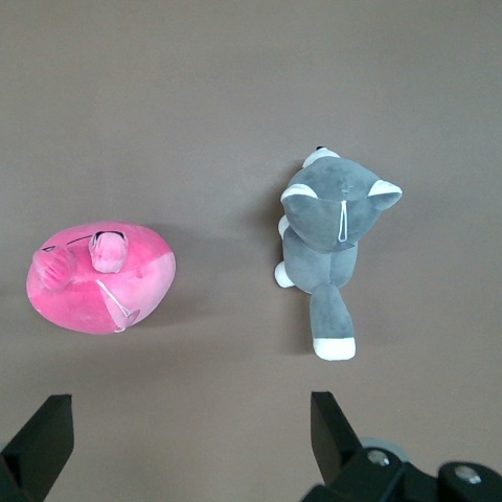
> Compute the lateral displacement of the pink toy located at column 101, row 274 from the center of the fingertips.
118 millimeters to the left.
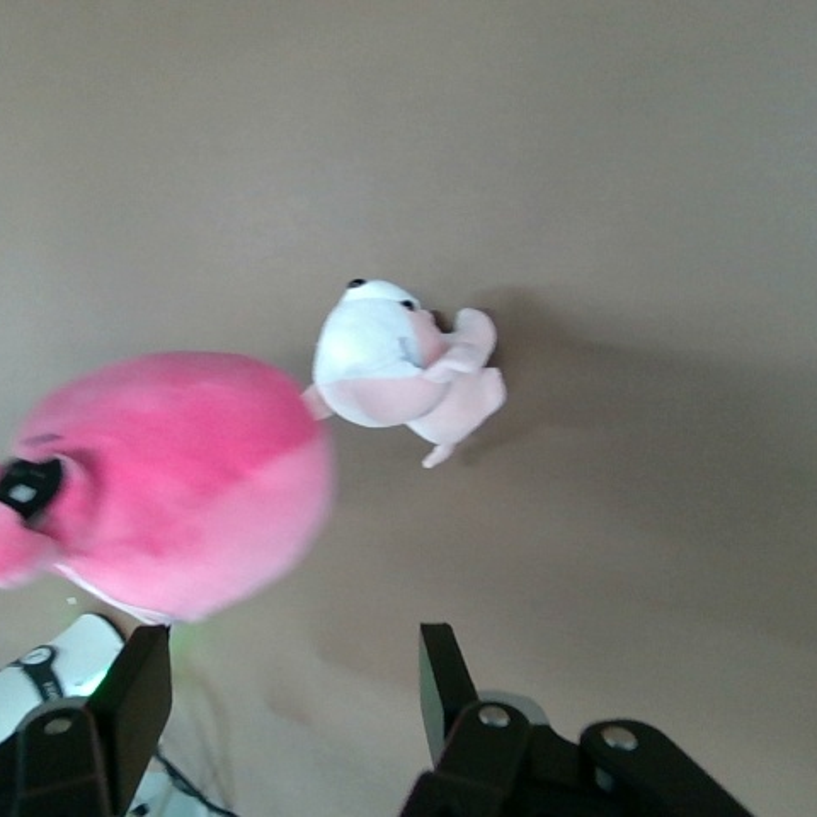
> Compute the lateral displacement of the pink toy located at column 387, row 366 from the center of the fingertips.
50 millimeters to the right.
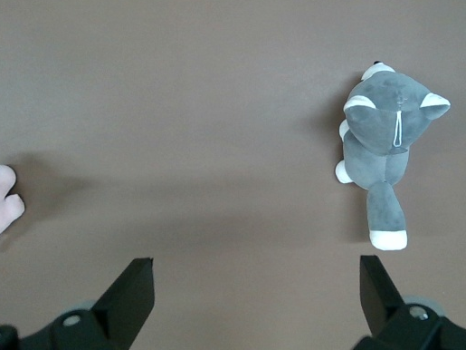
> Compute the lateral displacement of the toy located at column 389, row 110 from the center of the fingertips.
156 millimeters to the right.
